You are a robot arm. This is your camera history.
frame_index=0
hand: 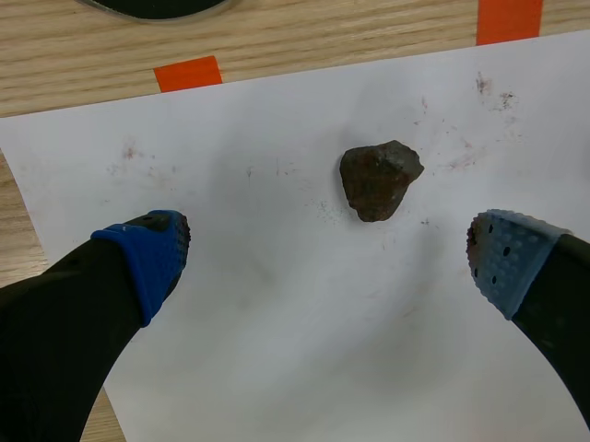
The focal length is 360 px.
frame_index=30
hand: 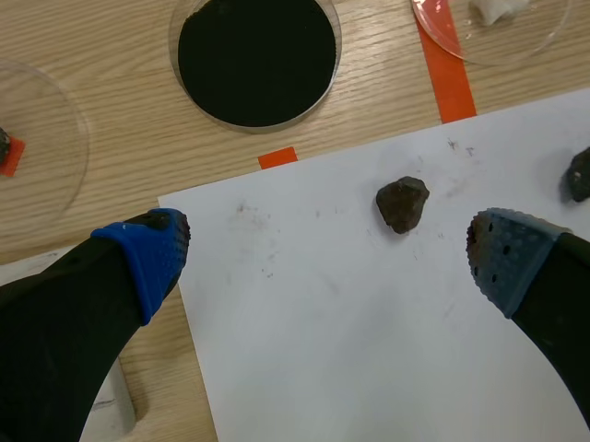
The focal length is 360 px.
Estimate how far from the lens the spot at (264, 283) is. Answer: 19.5cm.
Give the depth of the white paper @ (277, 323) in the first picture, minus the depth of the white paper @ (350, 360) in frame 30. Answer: -4.2cm.
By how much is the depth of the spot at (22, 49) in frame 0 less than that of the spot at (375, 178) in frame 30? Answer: 8.7cm.
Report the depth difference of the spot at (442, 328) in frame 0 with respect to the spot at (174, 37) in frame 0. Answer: 4.7cm.
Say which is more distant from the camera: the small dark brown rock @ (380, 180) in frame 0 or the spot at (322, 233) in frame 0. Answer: The spot at (322, 233) in frame 0.
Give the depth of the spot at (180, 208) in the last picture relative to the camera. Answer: 19.5cm.
